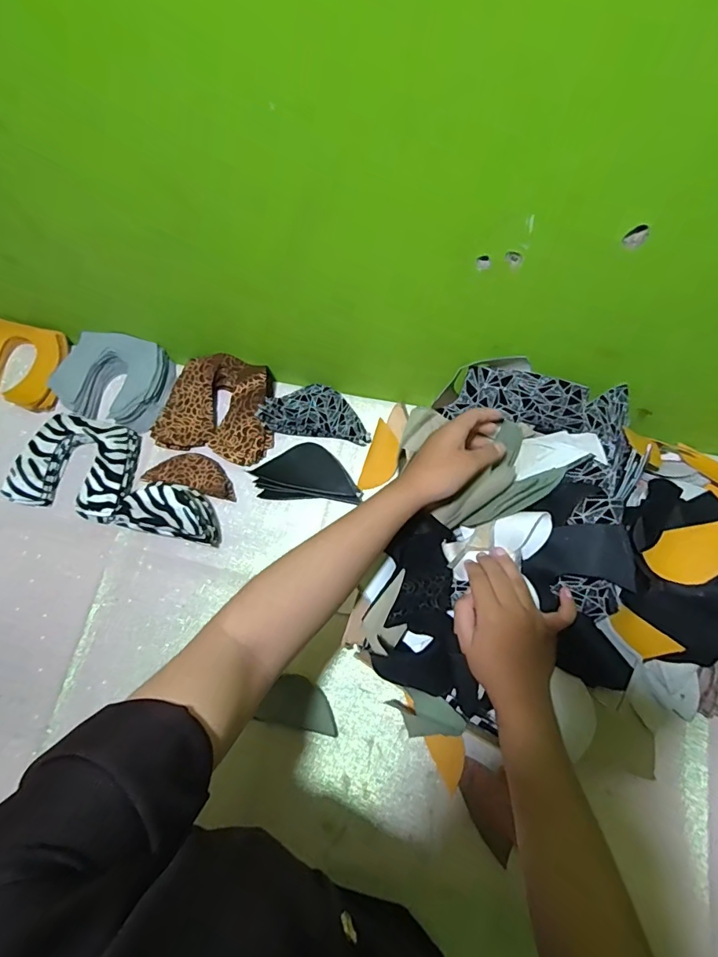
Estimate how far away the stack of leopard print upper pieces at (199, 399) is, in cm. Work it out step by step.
Edges: (151, 434), (272, 434)
Physical size ≈ 16.6 cm
Size in pixels = 272 - 151 = 121 px
Focal length ≈ 470 px
Distance = focal length · physical size / size in pixels = 470 · 16.6 / 121 = 64.5 cm
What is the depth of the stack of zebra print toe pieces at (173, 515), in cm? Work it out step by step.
Edges: (113, 514), (221, 536)
Physical size ≈ 13.7 cm
Size in pixels = √((221 - 113)² + (536 - 514)²) = 110 px
Distance = focal length · physical size / size in pixels = 470 · 13.7 / 110 = 58.5 cm
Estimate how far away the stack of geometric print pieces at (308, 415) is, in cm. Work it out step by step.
Edges: (258, 418), (370, 434)
Physical size ≈ 15.4 cm
Size in pixels = √((370 - 258)² + (434 - 418)²) = 113 px
Distance = focal length · physical size / size in pixels = 470 · 15.4 / 113 = 64.1 cm
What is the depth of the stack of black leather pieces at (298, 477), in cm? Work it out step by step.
Edges: (249, 473), (352, 479)
Physical size ≈ 13.7 cm
Size in pixels = √((352 - 249)² + (479 - 473)²) = 103 px
Distance = focal length · physical size / size in pixels = 470 · 13.7 / 103 = 62.5 cm
